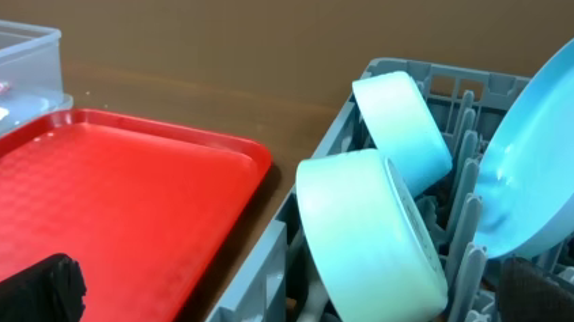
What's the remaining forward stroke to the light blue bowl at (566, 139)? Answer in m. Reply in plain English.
I'd say 0.230 m.
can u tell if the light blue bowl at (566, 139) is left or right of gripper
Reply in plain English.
Right.
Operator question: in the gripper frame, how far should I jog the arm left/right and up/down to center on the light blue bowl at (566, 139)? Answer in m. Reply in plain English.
It's 0.214 m to the right and 0.086 m down.
